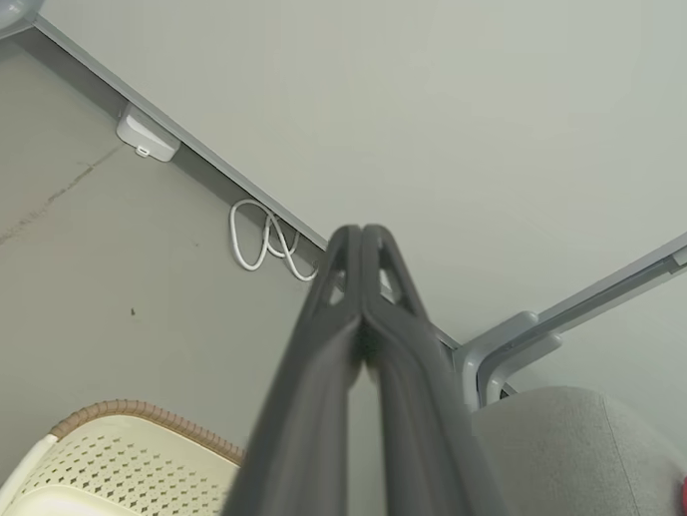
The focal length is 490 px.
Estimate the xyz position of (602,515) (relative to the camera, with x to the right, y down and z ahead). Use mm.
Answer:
(285, 282, 540)

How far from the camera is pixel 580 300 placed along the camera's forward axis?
0.889 meters

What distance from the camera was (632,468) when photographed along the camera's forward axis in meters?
0.579

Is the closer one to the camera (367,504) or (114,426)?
(114,426)

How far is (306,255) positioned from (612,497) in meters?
0.608

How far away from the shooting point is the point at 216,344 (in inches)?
27.83

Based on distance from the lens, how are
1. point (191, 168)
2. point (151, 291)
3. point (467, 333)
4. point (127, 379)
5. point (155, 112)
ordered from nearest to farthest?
point (127, 379) < point (151, 291) < point (155, 112) < point (191, 168) < point (467, 333)

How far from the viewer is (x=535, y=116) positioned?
678 millimetres

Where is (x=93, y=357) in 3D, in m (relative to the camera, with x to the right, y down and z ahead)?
(-0.283, 0.112, 0.582)

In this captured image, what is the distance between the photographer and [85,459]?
0.462 metres

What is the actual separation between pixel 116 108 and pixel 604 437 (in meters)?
0.872

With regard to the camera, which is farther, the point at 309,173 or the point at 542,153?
the point at 309,173

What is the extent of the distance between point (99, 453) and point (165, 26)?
542 millimetres

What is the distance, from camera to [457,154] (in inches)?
28.86

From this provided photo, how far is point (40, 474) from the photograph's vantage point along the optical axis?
44.8cm

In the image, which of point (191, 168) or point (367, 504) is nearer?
point (367, 504)

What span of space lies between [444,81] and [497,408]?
0.496m

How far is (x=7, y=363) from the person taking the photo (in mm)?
519

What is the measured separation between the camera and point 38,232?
0.611 meters

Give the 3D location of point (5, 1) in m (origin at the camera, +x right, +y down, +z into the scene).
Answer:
(-0.458, -0.346, 0.639)

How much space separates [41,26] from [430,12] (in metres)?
0.559

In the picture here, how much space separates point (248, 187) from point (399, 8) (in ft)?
1.238

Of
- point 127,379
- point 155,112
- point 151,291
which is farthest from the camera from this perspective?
point 155,112
